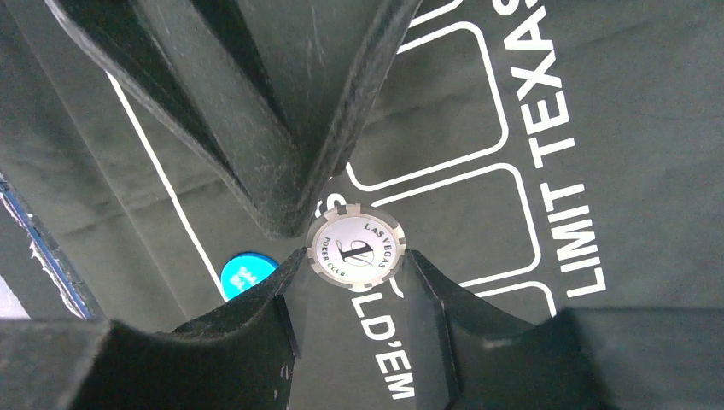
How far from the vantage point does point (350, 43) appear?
0.238ft

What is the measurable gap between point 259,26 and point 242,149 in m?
0.03

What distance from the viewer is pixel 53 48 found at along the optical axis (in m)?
0.24

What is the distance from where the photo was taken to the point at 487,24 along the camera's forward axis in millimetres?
189

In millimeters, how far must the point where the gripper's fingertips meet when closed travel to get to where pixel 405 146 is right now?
91

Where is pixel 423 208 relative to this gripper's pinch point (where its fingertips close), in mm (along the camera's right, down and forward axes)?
(39, -19, 78)

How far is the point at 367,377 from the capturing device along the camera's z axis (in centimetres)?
27.7

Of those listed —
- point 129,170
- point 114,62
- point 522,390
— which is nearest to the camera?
point 522,390

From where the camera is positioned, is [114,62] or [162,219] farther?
[162,219]

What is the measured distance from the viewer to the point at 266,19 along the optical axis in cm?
7.4

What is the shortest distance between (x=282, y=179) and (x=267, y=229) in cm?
2.0

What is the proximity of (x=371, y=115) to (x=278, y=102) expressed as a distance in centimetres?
13.6

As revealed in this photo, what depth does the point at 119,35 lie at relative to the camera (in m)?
0.07

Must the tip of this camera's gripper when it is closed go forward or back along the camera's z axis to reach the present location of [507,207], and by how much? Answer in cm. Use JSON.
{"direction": "forward", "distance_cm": 6.8}

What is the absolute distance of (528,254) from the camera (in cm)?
22.4

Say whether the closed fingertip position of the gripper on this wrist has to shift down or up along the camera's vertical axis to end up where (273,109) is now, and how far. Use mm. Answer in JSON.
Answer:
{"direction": "up", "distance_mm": 42}

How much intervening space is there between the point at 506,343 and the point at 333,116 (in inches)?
2.31

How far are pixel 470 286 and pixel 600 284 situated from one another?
0.08m

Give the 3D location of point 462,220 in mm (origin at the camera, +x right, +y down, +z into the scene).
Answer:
(60, 7, 225)

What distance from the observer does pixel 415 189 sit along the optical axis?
0.734ft

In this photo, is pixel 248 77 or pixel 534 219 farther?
pixel 534 219

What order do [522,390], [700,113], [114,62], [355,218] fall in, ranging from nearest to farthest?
[522,390] < [114,62] < [355,218] < [700,113]

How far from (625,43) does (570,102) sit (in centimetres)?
3.5

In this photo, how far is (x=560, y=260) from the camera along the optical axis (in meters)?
0.22

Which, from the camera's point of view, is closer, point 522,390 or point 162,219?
point 522,390

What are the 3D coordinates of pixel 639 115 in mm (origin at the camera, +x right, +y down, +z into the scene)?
(143, -48, 190)

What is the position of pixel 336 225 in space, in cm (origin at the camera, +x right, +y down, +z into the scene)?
(-1.0, 0.6, 13.9)
